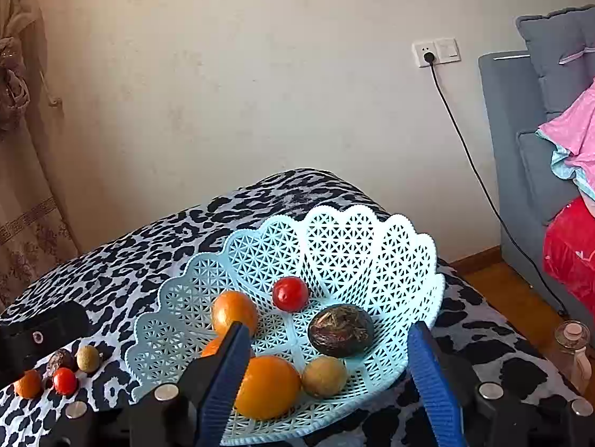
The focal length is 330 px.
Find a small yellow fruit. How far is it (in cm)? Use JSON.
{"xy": [324, 376], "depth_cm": 17.2}
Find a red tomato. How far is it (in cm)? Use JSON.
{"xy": [289, 292], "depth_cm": 25.4}
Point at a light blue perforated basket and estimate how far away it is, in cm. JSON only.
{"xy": [348, 255], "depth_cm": 27.2}
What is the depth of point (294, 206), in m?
0.46
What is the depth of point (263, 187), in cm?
57.5
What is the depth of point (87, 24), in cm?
74.4
